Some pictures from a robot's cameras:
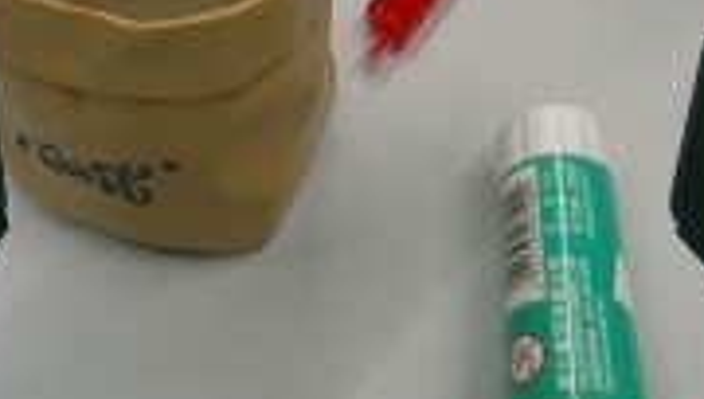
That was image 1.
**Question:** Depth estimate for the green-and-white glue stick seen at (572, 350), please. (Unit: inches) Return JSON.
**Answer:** {"value_in": 6.4}

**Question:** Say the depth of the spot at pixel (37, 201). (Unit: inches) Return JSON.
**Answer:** {"value_in": 8.1}

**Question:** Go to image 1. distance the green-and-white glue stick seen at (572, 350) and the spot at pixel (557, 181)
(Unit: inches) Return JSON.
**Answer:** {"value_in": 1.5}

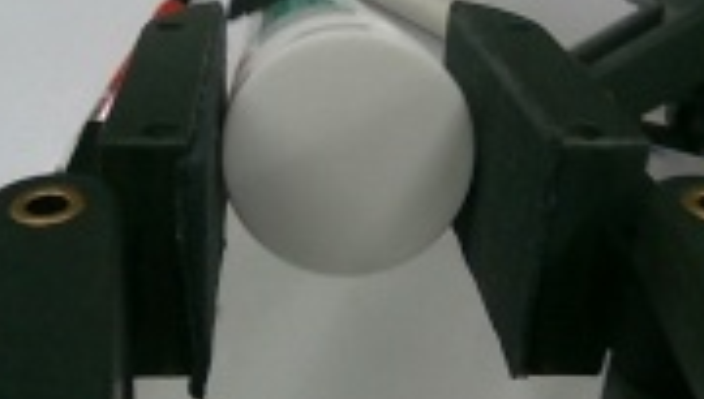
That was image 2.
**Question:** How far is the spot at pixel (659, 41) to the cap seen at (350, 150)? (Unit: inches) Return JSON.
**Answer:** {"value_in": 2.6}

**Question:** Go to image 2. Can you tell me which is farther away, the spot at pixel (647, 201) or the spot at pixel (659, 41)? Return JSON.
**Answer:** {"value": "spot at pixel (659, 41)"}

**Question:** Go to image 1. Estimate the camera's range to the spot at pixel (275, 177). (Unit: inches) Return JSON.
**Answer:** {"value_in": 7.2}

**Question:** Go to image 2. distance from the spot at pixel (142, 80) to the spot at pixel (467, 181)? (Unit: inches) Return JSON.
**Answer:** {"value_in": 1.5}

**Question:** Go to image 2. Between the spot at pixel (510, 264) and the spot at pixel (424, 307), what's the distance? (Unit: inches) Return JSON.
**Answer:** {"value_in": 5.7}

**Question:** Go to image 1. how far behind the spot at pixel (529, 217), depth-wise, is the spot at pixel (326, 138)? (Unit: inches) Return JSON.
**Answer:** {"value_in": 1.6}

